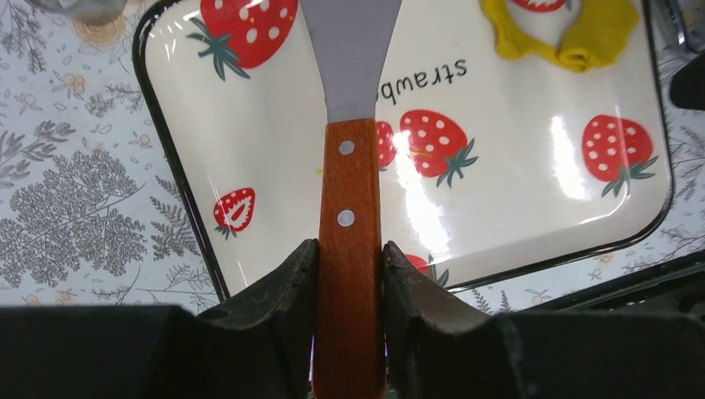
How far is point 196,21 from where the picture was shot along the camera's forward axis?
258 millimetres

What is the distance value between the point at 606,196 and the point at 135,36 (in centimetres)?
37.1

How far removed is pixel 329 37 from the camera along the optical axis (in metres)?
0.17

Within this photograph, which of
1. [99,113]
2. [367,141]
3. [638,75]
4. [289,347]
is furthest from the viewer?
[99,113]

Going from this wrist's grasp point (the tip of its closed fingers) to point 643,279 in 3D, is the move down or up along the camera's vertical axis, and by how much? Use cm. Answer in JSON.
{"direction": "down", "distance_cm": 4.4}

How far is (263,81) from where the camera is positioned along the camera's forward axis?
0.879 feet

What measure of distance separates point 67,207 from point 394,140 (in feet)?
0.90

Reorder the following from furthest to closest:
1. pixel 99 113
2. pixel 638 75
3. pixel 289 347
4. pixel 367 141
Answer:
pixel 99 113
pixel 638 75
pixel 367 141
pixel 289 347

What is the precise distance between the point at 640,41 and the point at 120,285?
1.458 ft

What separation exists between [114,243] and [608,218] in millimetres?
402

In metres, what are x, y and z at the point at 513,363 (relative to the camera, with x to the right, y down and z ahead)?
(0.015, 0.015, 0.033)

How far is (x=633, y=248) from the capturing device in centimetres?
28.5

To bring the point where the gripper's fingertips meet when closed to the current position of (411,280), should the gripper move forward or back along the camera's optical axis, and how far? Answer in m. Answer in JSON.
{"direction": "back", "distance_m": 0.051}

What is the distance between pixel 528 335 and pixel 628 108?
0.31 meters

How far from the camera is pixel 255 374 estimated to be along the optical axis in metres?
0.06

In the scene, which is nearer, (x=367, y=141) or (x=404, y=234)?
(x=367, y=141)

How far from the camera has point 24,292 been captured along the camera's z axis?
307 mm

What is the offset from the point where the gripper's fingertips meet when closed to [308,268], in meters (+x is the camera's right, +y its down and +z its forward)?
(-0.012, 0.001, -0.041)

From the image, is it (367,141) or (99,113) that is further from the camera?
(99,113)

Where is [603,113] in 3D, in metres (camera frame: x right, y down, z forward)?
(0.187, -0.067, 0.265)

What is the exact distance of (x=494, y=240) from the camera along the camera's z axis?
28.4 centimetres

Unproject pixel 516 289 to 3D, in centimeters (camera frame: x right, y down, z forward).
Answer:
(13.4, 7.1, 29.3)

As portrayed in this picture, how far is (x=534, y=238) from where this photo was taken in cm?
28.3

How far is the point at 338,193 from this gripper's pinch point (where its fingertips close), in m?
0.02

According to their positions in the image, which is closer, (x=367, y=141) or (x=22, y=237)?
(x=367, y=141)

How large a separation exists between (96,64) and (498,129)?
31.2 centimetres

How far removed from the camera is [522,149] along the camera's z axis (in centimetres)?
27.1
